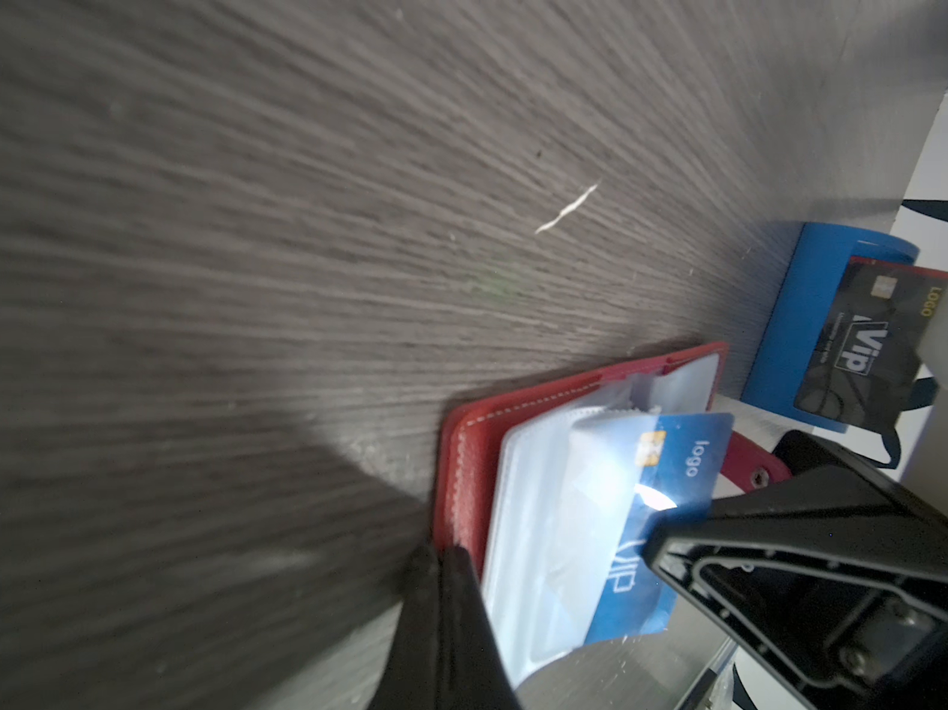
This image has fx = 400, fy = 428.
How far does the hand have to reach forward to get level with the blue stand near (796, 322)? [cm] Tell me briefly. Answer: The blue stand near (796, 322): 14.6 centimeters.
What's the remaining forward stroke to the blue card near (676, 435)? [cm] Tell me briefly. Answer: Estimated 2.9 centimeters.
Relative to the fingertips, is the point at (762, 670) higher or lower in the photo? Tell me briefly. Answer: In the photo, the point at (762, 670) appears lower than the fingertips.
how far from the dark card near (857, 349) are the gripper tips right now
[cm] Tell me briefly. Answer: Looks like 27.0 centimeters.
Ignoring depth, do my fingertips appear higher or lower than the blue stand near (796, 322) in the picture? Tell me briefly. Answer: The fingertips are lower in the picture.
